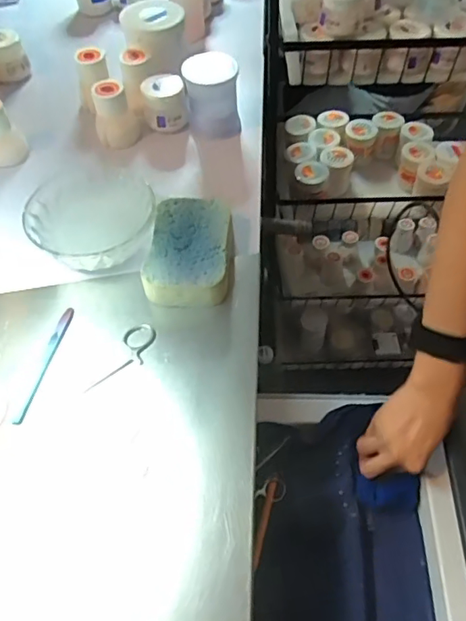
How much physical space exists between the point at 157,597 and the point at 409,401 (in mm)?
270

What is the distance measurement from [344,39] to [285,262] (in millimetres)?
538

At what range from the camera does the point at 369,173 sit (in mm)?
984

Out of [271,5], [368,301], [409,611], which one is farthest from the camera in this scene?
[368,301]

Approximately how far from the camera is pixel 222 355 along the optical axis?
0.470 m

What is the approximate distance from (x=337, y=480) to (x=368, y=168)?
63.5cm

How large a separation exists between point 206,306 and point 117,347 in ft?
0.292

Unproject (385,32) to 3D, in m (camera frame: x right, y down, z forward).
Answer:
(0.193, -0.349, 0.660)

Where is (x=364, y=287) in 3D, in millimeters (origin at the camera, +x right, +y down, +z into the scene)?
(282, -48, 1106)

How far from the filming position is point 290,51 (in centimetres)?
64.7

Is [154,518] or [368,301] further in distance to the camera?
[368,301]

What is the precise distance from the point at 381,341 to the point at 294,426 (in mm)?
756

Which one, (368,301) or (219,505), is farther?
(368,301)

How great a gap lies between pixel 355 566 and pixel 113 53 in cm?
78.2

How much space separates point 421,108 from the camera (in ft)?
3.945

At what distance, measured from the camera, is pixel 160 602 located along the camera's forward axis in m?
0.351

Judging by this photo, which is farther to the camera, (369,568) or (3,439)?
(369,568)

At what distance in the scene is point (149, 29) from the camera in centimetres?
64.5

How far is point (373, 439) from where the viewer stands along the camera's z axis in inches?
20.18

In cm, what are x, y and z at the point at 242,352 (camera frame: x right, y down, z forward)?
(0.9, 3.9, 47.2)

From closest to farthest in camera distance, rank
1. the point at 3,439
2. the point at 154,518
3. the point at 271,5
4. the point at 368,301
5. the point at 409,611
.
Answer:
1. the point at 154,518
2. the point at 3,439
3. the point at 409,611
4. the point at 271,5
5. the point at 368,301

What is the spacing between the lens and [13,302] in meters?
0.518

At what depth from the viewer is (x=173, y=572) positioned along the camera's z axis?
0.361 m
